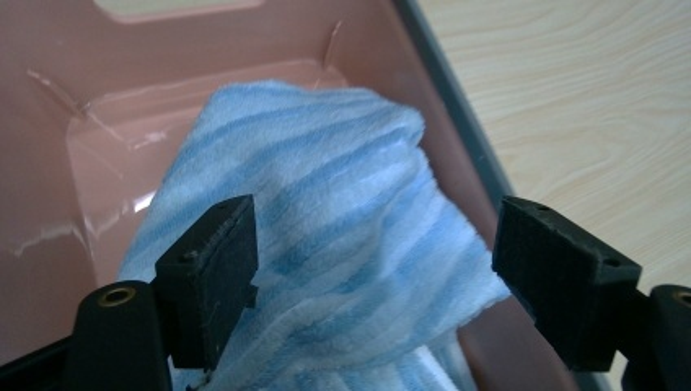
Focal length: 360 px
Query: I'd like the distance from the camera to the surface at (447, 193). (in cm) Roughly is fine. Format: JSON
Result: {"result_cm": 18}
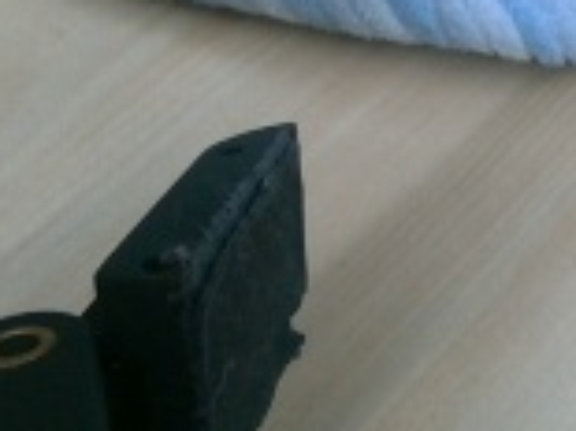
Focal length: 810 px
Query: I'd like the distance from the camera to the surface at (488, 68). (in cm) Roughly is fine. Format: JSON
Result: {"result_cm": 19}
